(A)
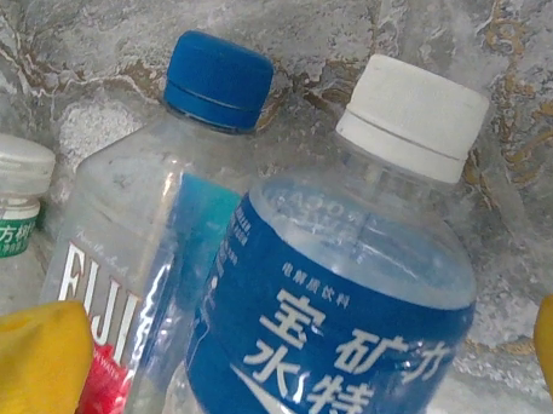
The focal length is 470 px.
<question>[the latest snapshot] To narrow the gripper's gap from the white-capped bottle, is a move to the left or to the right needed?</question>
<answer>right</answer>
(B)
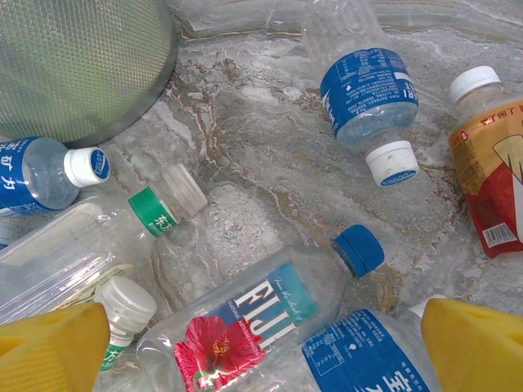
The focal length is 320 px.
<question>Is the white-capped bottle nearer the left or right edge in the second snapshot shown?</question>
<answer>left</answer>
